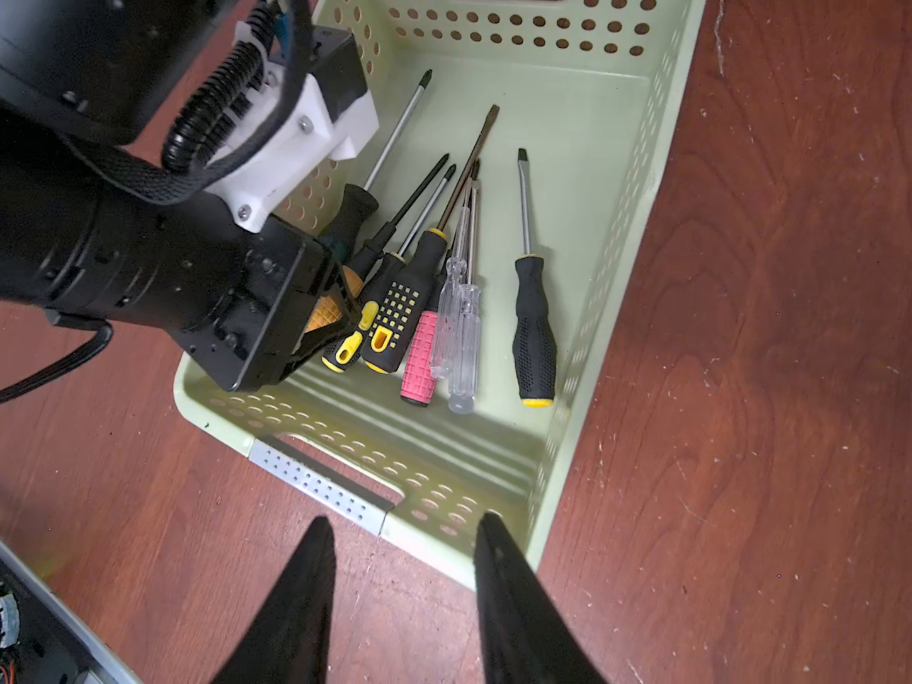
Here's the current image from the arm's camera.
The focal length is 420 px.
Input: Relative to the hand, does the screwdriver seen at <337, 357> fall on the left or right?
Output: left
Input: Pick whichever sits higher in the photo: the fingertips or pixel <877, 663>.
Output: the fingertips
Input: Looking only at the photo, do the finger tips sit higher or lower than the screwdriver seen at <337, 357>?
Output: lower
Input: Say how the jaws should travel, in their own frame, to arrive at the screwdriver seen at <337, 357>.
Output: left 2.0 inches, then down 2.6 inches, then forward 6.7 inches
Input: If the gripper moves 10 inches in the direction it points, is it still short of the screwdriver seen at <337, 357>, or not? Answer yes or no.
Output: no
